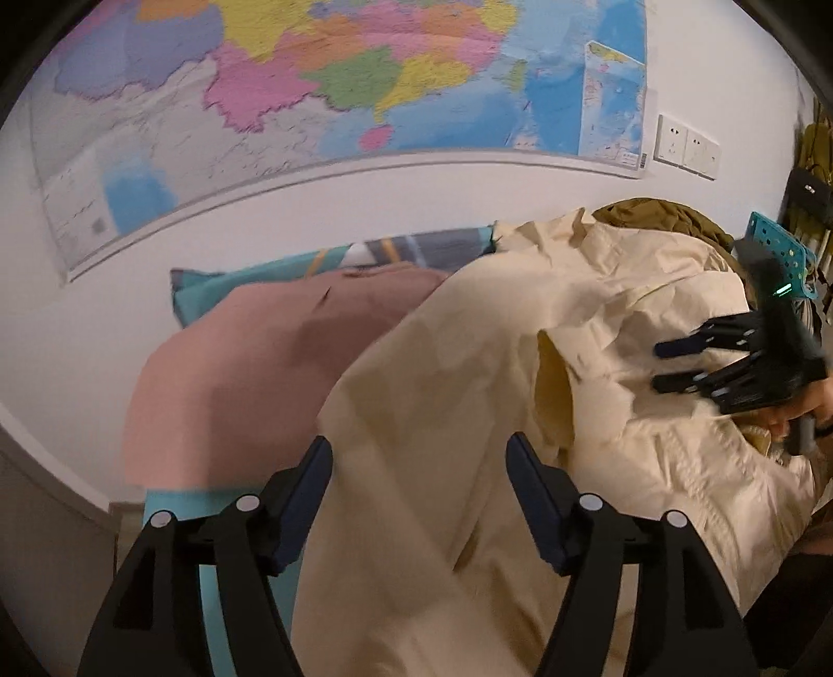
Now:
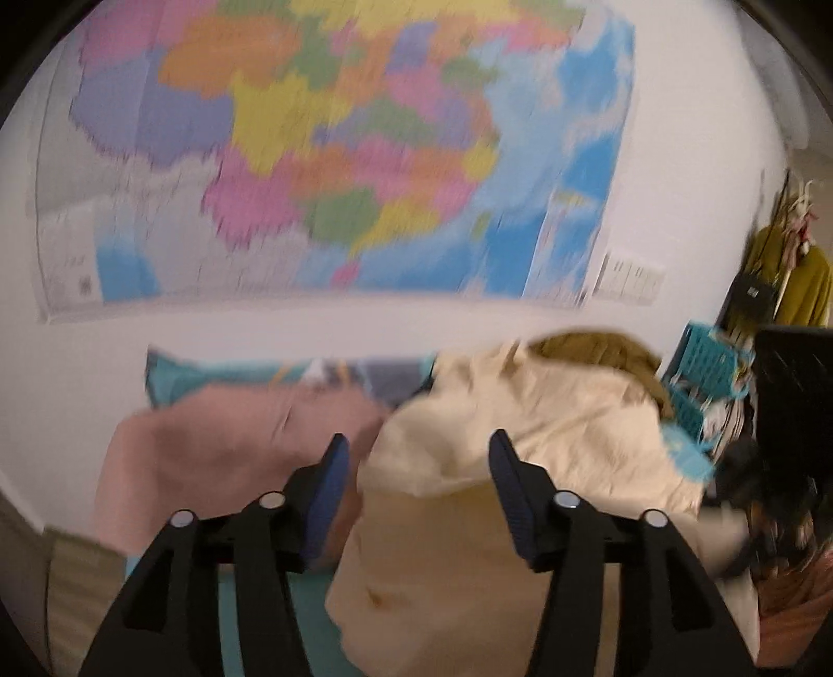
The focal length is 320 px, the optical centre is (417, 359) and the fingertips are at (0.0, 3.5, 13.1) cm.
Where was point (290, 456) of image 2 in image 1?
[332, 341]
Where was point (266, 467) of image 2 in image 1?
[308, 359]
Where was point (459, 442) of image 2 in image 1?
[533, 310]
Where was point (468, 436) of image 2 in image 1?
[543, 304]
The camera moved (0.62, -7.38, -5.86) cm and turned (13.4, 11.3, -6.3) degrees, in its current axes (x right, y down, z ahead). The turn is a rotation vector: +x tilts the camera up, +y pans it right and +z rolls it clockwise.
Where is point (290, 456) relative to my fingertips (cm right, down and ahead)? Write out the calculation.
Match in image 1: (332, 341)
Lens distortion: too large to triangulate
Depth: about 29.3 cm
Right of the camera: about -12.8 cm
Down from the camera: about 9.7 cm
From the fingertips = (right, down, depth) - fingertips = (-12.8, 9.7, 29.3) - (0.0, 3.5, 13.1) = (-12.8, 6.2, 16.2) cm
Between the fingers? no
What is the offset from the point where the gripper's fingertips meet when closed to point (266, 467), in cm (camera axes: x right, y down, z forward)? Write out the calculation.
Match in image 1: (308, 359)
Lens distortion: too large to triangulate
Depth: about 28.1 cm
Right of the camera: about -15.1 cm
Down from the camera: about 10.8 cm
From the fingertips = (right, down, depth) - fingertips = (-15.1, 10.8, 28.1) - (0.0, 3.5, 13.1) = (-15.1, 7.3, 15.0) cm
Between the fingers? no
